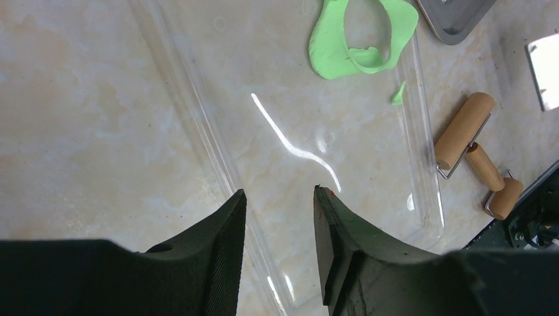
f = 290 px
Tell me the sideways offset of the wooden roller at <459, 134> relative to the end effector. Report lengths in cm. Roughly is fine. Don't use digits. right by twenty-one centimetres
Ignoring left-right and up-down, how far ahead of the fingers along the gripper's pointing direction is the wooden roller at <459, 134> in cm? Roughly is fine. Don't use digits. sixteen centimetres
